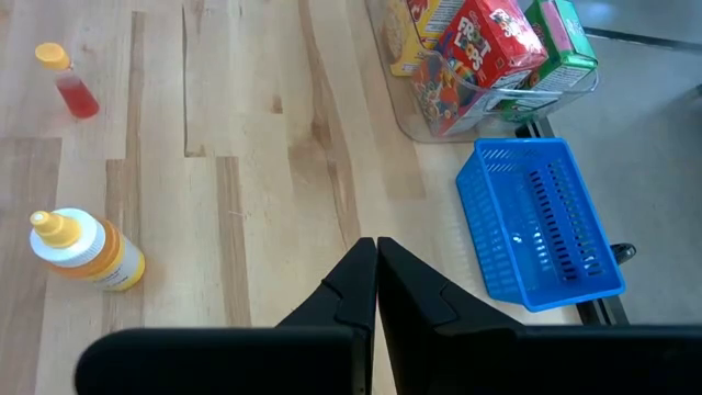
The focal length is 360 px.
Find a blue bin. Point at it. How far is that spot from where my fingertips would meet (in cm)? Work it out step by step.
Where the fingertips would meet: at (383, 256), depth ≈ 10.9 cm
Blue bin: at (550, 269), depth ≈ 36.3 cm
Ahead = object depth − fingertip depth = 36.3 − 10.9 = 25.4 cm
Right of the fingertips ≈ 19.5 cm
Down from the fingertips ≈ 5.7 cm
Total distance = √(ahead² + right² + down²) = √(25.4² + 19.5² + 5.7²) = 32.5 cm
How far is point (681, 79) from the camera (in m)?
2.262
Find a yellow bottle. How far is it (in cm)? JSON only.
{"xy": [77, 241], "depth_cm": 17.4}
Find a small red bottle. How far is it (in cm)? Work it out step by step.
Pixel: (79, 99)
Opposite edges: (44, 43), (90, 117)
Apparent size = √((90 − 44)² + (117 − 43)²) = 87 px
Actual size ≈ 6.5 cm
Depth = focal length × actual size ÷ apparent size = 360 × 6.5 ÷ 87 = 26.9 cm
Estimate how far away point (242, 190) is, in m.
0.305
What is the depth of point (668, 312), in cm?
154.5
